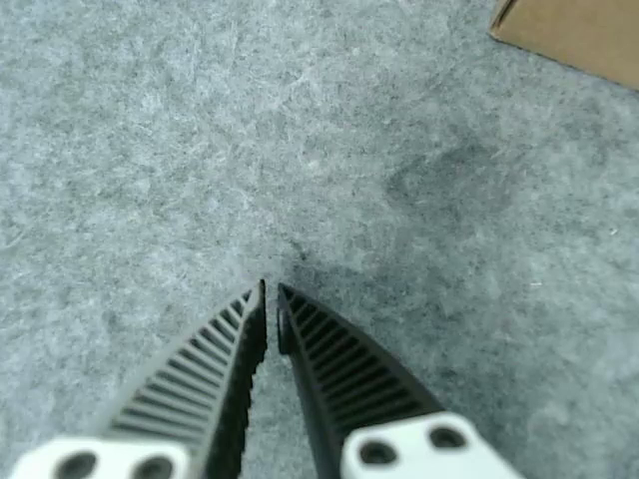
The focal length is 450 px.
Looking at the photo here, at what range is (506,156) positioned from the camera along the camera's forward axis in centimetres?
17.0

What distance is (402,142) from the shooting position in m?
0.172

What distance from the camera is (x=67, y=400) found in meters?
0.164

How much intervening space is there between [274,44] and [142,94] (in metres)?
0.054

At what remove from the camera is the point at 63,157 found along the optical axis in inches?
6.86

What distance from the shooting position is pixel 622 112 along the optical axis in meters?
0.171

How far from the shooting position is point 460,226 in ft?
0.549

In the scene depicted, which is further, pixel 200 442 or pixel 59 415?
pixel 59 415

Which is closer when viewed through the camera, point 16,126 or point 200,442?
point 200,442

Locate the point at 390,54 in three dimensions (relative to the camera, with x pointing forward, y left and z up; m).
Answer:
(0.175, -0.031, 0.071)

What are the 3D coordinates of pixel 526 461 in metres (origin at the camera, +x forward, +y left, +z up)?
(0.161, -0.077, -0.079)

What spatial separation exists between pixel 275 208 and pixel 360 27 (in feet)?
0.254

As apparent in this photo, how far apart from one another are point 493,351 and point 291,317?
87mm

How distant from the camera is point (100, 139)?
0.175 m

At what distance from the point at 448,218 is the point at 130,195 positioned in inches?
4.72

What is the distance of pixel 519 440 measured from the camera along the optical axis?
16.2cm

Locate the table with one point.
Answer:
[150,150]
